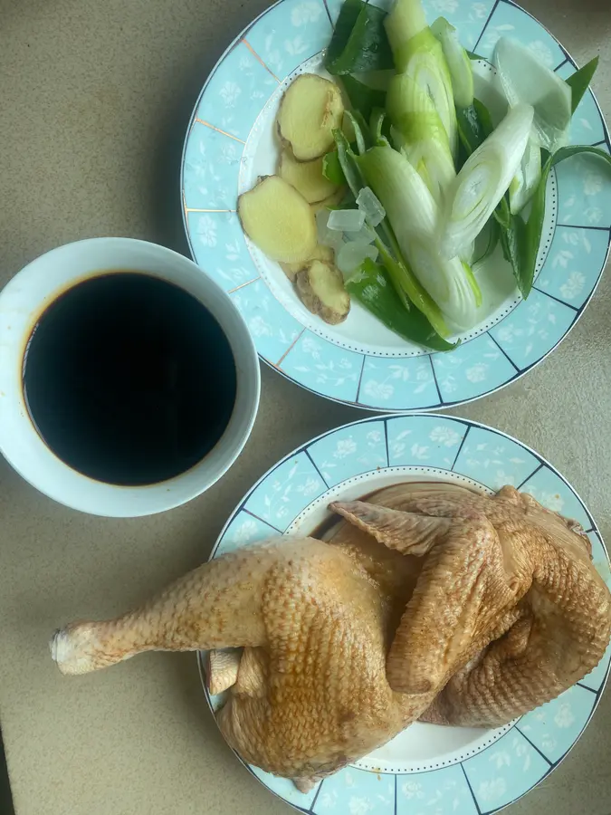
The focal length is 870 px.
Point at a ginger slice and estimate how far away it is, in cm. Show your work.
Position in the image: (310, 116)
Edges: (303, 160), (316, 75)
Span in pixels = sqrt((316 - 303)^2 + (160 - 75)^2) = 86 px
Physical span ≈ 4.3 cm
Distance = focal length * physical span / span in pixels = 870 * 4.3 / 86 = 43.5 cm
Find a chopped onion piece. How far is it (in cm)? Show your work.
Position in the image: (484, 180)
Edges: (444, 254), (528, 106)
Span in pixels = sqrt((528 - 444)^2 + (254 - 106)^2) = 170 px
Physical span ≈ 8.5 cm
Distance = focal length * physical span / span in pixels = 870 * 8.5 / 170 = 43.5 cm
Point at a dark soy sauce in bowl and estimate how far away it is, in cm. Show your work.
Position in the image: (129, 378)
Edges: (52, 304), (205, 453)
Span in pixels = sqrt((205 - 52)^2 + (453 - 304)^2) = 214 px
Physical span ≈ 9.5 cm
Distance = focal length * physical span / span in pixels = 870 * 9.5 / 214 = 38.6 cm
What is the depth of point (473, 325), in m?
0.46
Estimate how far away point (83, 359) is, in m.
0.39
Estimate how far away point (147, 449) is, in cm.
38.9
